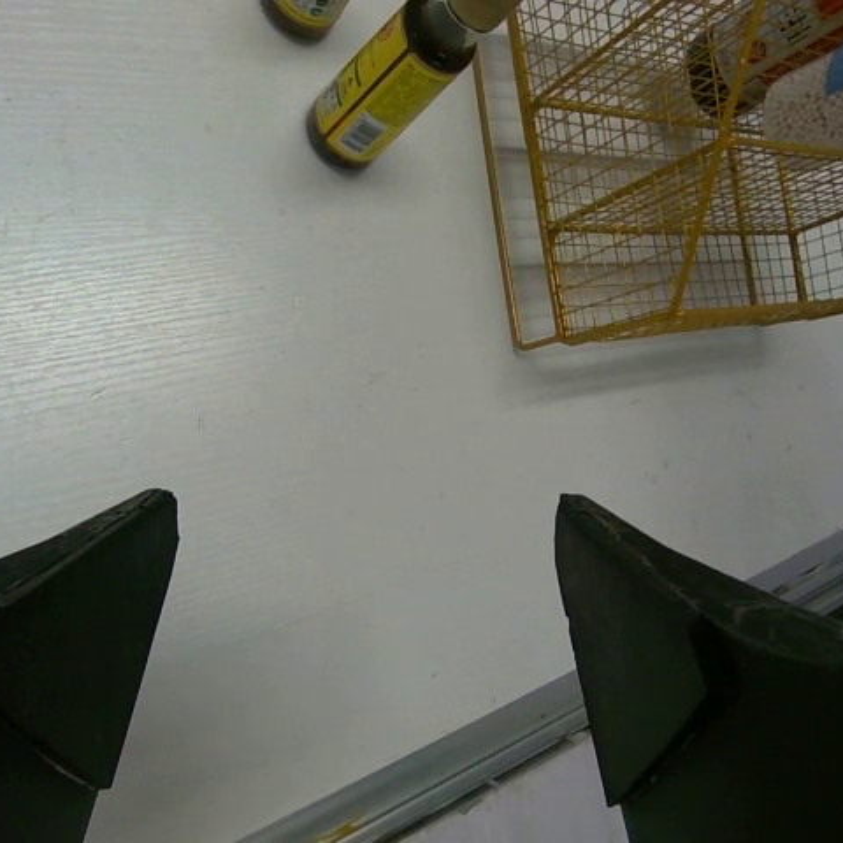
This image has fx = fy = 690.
Measured against the claw, the small yellow-labelled bottle at [413, 57] lies right.
In the pointing direction, the distance still to close between the jaws and the small yellow-labelled bottle at [413, 57] is 22.6 cm.
